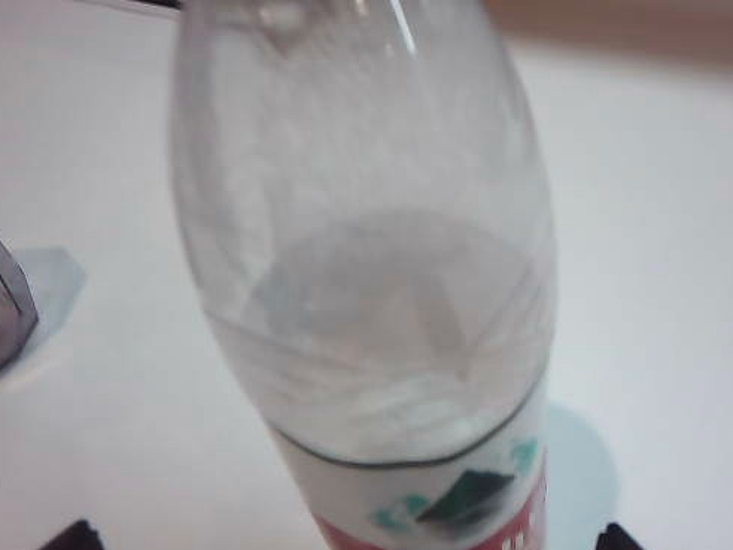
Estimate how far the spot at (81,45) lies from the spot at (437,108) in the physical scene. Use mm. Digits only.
313
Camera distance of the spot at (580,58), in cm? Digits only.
41.5
